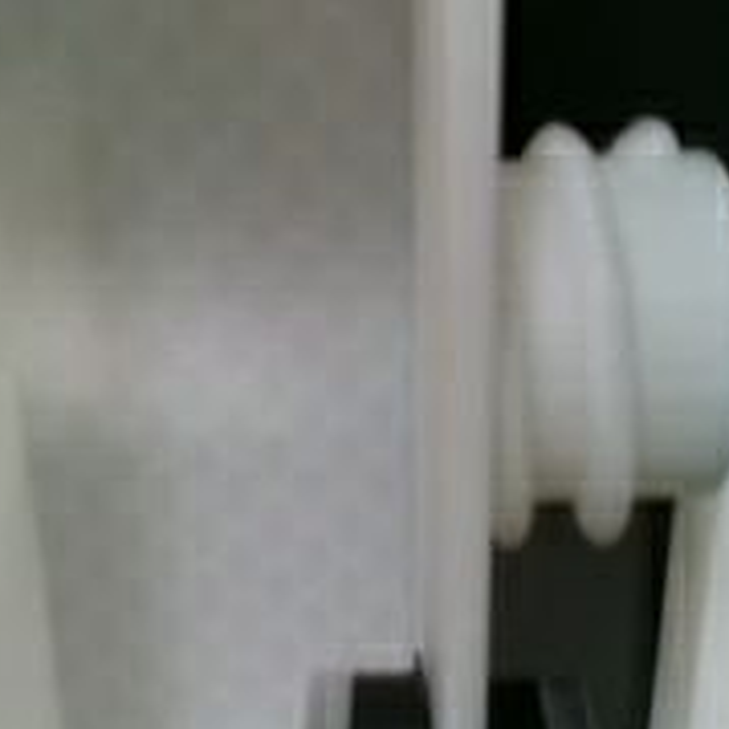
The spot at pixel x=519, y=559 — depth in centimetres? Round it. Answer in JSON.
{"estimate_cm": 11}
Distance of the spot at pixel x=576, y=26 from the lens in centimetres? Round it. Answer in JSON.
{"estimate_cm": 9}
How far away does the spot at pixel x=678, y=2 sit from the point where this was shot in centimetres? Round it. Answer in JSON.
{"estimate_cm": 9}
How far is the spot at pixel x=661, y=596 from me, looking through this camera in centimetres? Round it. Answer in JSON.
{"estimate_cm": 11}
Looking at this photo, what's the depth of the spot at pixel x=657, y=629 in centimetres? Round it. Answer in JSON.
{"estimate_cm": 11}
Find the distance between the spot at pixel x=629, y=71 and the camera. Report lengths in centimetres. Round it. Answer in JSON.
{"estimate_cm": 9}
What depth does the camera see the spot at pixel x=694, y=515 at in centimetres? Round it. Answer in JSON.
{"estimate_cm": 10}
